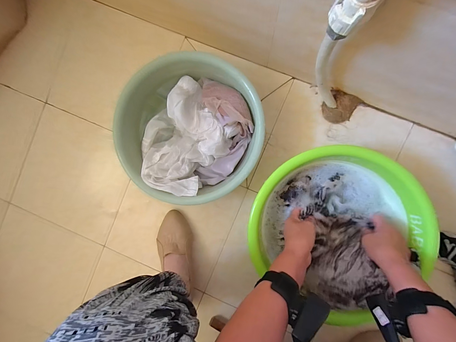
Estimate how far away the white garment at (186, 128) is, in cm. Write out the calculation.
Opposite edges: (208, 109), (149, 186)
Physical size: about 21.2 cm
Size in the image = sqrt((208 - 149)^2 + (186 - 109)^2) = 97 px
Focal length: about 220 px
Distance = focal length * physical size / size in the image = 220 * 21.2 / 97 = 48.1 cm
